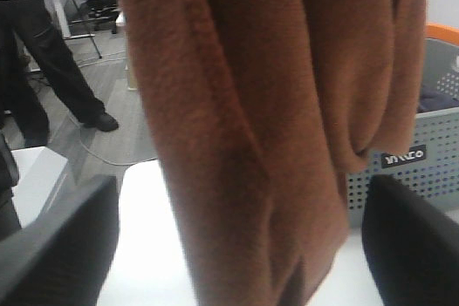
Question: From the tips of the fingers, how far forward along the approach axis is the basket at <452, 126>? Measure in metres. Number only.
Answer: 0.337

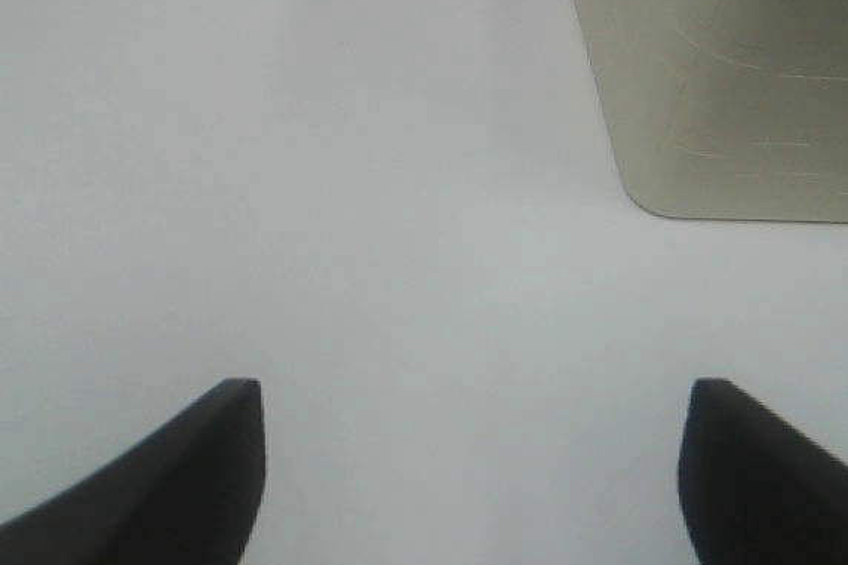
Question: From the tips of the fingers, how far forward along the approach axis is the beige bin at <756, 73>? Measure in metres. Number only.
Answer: 0.280

